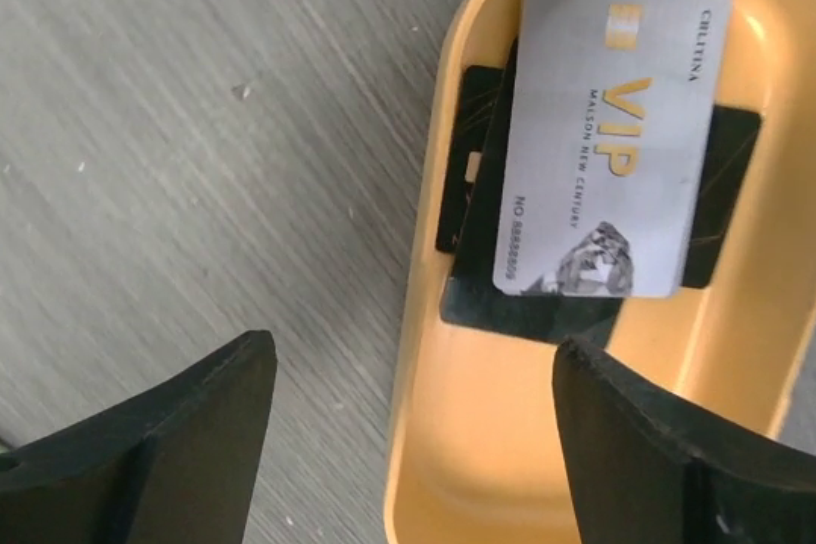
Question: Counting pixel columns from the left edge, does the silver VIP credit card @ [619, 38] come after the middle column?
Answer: yes

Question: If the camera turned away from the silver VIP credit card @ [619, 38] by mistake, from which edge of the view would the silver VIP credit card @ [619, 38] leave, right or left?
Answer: right

